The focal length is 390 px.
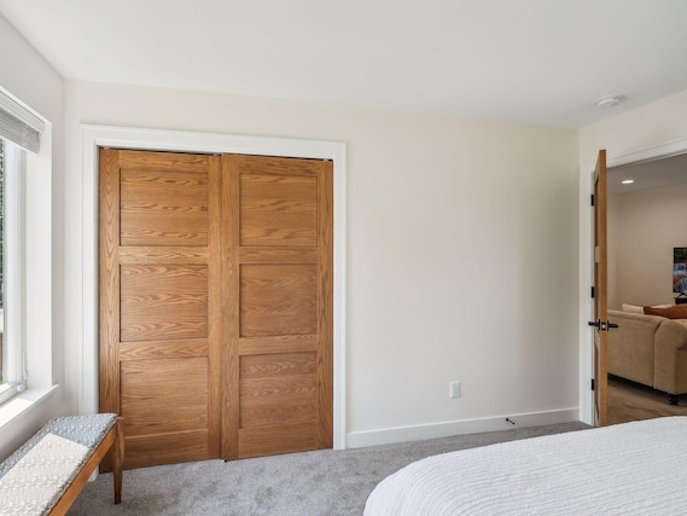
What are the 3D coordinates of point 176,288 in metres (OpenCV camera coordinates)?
(-1.05, 0.19, 2.43)

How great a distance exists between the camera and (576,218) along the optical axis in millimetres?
3241

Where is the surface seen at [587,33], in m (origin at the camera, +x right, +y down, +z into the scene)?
(1.16, -1.07, 1.90)

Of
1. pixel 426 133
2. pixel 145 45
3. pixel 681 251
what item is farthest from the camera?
pixel 681 251

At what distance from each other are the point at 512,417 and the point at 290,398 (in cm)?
176

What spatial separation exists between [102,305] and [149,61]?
1.44m

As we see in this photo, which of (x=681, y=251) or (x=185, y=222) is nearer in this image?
(x=185, y=222)

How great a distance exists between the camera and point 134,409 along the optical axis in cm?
238

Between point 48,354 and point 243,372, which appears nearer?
point 48,354

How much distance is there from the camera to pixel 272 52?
6.68 feet

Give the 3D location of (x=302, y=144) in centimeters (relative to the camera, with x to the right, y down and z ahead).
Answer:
(-28, -76, 262)

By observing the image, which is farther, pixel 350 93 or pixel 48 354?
pixel 350 93

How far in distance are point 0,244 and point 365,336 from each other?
7.06 feet

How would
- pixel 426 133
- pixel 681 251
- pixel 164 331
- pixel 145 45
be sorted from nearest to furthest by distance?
pixel 145 45 < pixel 164 331 < pixel 426 133 < pixel 681 251

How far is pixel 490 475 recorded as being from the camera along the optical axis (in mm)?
1237

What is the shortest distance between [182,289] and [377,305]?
1309 mm

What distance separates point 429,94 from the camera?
257cm

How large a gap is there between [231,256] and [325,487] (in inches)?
58.6

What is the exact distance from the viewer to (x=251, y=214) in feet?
8.40

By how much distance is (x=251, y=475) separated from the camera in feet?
7.66

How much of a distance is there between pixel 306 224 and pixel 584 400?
2.67 meters

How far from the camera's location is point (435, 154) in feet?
9.58

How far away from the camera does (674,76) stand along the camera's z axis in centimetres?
236
